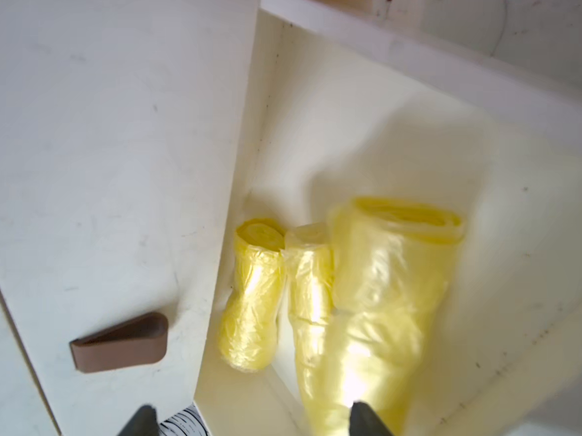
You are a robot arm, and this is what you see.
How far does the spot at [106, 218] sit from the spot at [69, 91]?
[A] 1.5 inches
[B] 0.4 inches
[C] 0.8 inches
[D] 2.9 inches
A

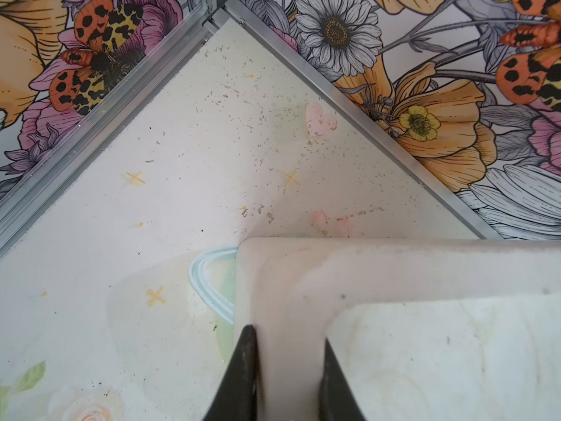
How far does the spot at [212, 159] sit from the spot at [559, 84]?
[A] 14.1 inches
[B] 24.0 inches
A

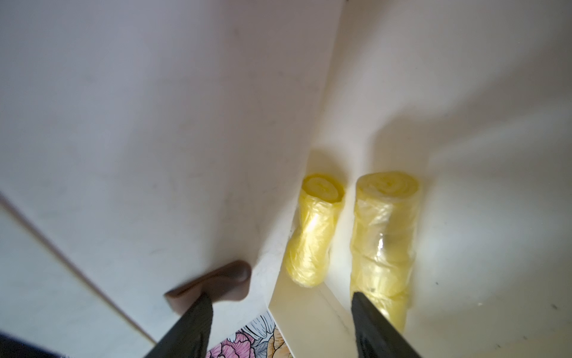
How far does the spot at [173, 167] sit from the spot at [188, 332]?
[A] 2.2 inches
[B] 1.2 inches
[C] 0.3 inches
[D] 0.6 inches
A

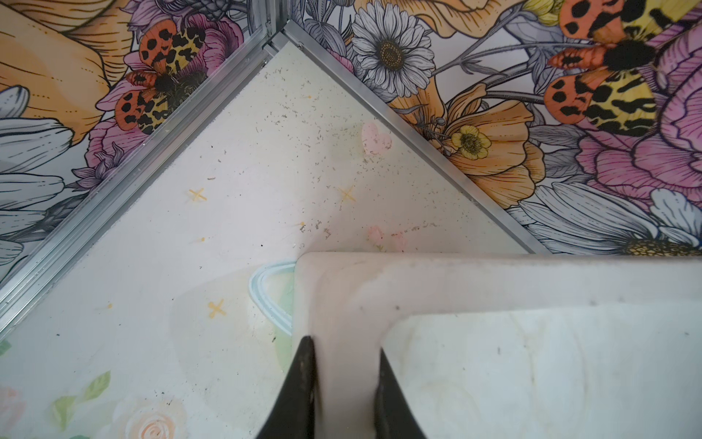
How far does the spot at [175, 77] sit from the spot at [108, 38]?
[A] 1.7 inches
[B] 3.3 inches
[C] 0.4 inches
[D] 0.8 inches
B

